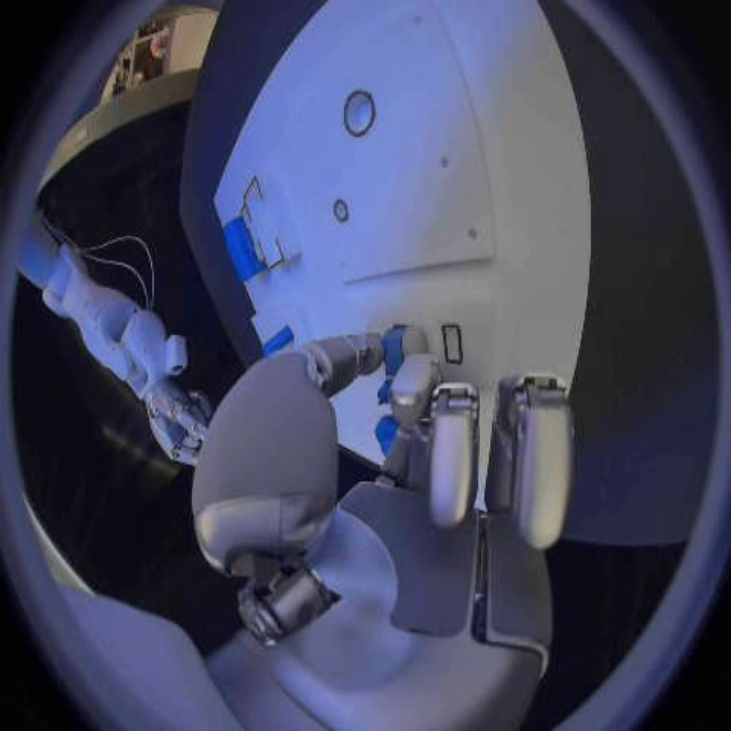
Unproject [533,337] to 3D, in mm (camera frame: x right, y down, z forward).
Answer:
(93, -14, 93)

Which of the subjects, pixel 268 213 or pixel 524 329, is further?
pixel 268 213

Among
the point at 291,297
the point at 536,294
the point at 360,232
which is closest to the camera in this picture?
the point at 536,294

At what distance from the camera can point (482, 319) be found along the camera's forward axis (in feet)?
0.349

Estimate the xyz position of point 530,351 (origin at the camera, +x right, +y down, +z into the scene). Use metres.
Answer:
(0.094, -0.008, 0.097)

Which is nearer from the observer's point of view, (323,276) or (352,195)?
(352,195)

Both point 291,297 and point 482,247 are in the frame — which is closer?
point 482,247

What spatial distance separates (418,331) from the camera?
12.9 centimetres

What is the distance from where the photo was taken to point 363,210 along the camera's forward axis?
113 mm

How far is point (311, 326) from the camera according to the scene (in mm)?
202

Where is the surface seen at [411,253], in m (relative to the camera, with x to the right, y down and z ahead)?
(0.025, -0.052, 0.109)

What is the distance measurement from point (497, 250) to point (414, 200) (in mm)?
48

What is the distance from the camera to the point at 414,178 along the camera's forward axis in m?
0.088

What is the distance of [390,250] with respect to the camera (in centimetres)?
11.6

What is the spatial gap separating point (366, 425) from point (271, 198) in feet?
0.705

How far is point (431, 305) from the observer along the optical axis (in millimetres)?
121

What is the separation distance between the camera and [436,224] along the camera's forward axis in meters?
0.094

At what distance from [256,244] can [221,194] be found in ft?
0.413

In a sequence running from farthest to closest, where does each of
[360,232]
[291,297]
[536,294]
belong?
1. [291,297]
2. [360,232]
3. [536,294]

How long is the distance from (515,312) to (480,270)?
27 millimetres

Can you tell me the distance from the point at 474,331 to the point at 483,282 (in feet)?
0.080

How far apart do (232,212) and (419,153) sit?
0.249 meters

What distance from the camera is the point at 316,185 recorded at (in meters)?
0.123
